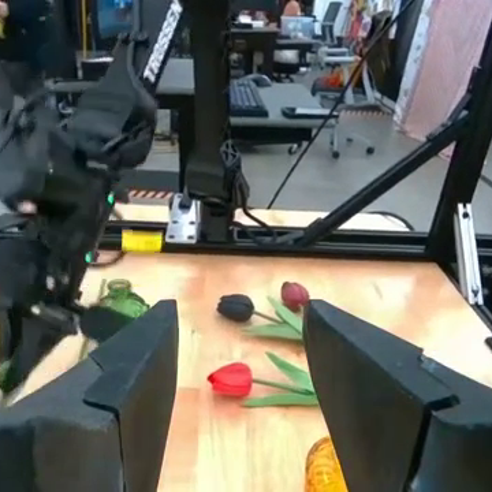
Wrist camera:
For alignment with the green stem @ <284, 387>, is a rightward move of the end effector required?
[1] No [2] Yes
[2]

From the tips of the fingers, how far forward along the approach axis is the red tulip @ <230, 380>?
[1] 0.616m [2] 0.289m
[2]

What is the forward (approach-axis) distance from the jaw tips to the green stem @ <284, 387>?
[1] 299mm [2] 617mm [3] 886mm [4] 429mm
[1]

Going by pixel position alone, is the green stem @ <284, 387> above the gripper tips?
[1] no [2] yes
[1]

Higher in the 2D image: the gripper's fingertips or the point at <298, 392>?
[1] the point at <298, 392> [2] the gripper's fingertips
[2]

